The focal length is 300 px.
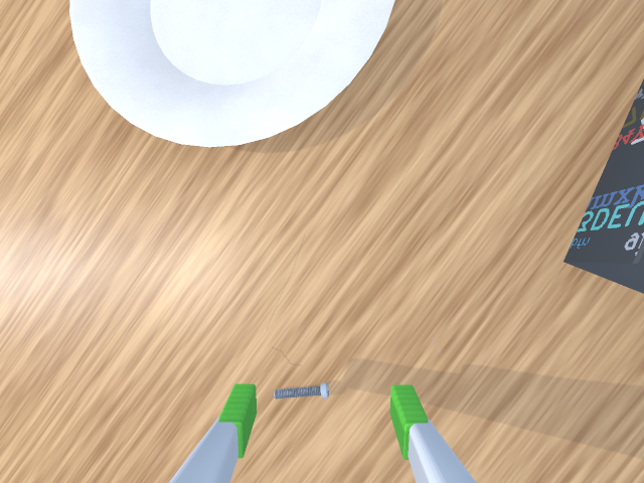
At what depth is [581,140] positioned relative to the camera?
125mm

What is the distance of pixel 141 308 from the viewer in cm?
14.7

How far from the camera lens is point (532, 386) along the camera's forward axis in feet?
0.404

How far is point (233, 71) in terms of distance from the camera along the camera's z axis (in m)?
0.142

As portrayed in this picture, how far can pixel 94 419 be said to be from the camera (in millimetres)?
148

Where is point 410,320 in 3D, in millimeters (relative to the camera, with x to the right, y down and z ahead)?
(39, 35, 131)

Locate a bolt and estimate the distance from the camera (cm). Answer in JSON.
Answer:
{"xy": [303, 391], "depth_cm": 13.1}

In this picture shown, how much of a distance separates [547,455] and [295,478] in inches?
4.21

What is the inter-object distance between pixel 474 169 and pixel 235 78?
11.8 centimetres

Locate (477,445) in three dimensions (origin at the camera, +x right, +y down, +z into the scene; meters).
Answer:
(0.065, 0.086, 0.125)

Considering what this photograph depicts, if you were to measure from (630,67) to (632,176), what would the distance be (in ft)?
0.181

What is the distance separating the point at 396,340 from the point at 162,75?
166 millimetres

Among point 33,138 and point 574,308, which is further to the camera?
point 33,138

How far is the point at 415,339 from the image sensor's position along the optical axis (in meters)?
0.130

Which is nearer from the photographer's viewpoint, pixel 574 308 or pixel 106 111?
pixel 574 308

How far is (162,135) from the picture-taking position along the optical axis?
13.4 cm

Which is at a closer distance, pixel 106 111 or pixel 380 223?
pixel 380 223

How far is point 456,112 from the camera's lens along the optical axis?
0.132m
